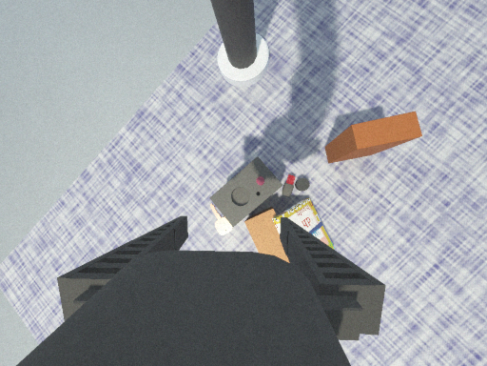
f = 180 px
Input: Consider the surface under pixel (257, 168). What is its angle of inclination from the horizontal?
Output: 0°
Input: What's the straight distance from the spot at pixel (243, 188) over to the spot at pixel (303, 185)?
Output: 104mm
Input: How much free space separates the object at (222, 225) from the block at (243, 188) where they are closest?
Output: 16mm
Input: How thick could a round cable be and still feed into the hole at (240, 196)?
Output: 26mm
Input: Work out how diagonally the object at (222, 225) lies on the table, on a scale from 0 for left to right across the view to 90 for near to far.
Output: 58°
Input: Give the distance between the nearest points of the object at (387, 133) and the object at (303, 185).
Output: 45mm
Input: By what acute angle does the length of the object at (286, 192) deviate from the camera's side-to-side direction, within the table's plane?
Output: 72°
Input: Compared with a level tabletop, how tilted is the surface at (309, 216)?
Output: 44°
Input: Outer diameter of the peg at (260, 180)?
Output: 10mm
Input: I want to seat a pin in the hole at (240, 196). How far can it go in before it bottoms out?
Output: 7mm
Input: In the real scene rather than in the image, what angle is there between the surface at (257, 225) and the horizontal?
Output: 0°
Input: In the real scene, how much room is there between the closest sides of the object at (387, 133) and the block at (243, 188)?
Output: 89mm
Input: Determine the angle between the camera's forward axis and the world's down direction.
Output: 8°
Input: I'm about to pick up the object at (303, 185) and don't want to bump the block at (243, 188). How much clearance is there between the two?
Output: 26mm
